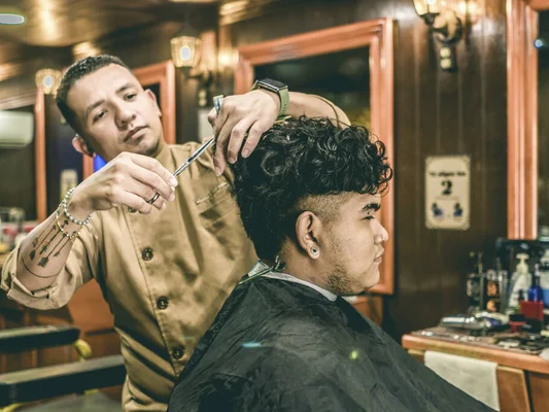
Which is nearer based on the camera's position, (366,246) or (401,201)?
(366,246)

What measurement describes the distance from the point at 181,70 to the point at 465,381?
141 inches

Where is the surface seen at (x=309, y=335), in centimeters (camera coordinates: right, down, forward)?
(7, 27, 128)

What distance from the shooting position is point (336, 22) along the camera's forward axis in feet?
13.2

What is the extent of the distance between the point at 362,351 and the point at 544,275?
1714 mm

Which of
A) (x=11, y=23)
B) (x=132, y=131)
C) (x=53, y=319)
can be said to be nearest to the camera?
(x=132, y=131)

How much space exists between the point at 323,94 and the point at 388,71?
801mm

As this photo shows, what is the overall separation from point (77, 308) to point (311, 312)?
2951 millimetres

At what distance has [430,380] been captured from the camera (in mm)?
1624

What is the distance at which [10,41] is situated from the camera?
6.05 meters

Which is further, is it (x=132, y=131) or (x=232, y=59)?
(x=232, y=59)

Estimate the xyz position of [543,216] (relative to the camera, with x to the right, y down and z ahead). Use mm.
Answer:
(1420, 57, 3286)

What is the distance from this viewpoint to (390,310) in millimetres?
3804

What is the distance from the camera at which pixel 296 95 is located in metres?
1.60

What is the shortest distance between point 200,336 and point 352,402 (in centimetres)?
68

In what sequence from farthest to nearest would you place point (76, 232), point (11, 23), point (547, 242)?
point (11, 23)
point (547, 242)
point (76, 232)

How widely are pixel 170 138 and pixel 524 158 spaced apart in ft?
9.87

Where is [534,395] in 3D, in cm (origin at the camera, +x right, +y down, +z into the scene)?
(95, 69, 227)

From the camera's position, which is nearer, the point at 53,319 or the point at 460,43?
the point at 460,43

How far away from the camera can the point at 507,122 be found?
126 inches

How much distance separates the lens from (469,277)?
10.2 ft

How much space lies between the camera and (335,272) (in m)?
1.43

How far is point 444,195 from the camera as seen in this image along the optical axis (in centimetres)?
353
